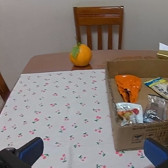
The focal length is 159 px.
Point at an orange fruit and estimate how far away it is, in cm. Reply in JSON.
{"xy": [80, 57], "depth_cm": 52.8}
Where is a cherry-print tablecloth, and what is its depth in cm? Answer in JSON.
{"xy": [61, 107], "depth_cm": 39.9}
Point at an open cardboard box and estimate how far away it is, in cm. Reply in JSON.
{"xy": [165, 133], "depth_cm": 27.0}
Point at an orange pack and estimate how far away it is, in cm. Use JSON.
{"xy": [127, 86], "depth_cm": 40.0}
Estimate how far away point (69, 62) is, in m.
0.597
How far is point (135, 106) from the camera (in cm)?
34.6
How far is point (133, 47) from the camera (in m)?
1.336
